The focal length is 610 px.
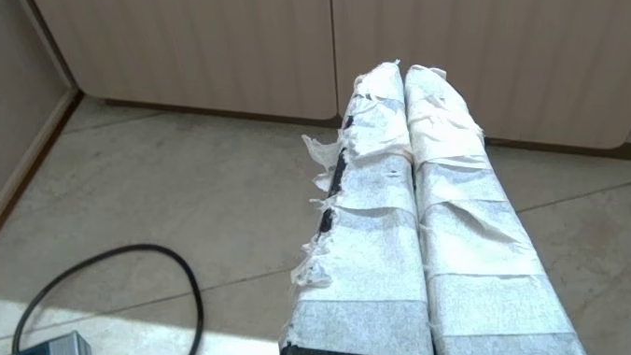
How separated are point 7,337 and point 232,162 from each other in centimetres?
39.3

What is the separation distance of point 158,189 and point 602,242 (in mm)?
673

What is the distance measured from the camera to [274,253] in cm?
90.0

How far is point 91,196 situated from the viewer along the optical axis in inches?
38.76

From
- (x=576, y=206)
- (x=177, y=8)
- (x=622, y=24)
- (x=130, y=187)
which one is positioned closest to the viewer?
(x=622, y=24)

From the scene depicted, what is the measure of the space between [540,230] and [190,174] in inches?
21.50

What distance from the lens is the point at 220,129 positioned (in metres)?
1.053

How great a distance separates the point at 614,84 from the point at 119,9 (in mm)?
691

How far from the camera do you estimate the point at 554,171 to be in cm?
94.9

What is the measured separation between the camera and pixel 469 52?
80.2 cm

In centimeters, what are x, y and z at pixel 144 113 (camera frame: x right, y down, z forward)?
(-30.1, -11.4, 108.9)

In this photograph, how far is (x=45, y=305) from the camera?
34.36 inches

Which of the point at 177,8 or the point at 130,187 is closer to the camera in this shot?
the point at 177,8

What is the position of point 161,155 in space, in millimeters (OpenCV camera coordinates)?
(-255, -38, 1030)

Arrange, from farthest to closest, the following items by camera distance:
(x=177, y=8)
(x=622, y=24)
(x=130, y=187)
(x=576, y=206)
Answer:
(x=130, y=187) → (x=576, y=206) → (x=177, y=8) → (x=622, y=24)

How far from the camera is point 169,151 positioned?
1.031 meters

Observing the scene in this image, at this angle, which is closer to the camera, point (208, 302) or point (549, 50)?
point (549, 50)

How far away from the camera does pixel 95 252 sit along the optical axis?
918mm

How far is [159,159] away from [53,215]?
0.580 ft

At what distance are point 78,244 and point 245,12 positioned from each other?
0.420m

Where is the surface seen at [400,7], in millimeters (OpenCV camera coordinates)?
(107, -217, 762)

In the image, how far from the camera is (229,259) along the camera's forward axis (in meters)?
0.896

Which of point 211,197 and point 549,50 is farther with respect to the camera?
point 211,197
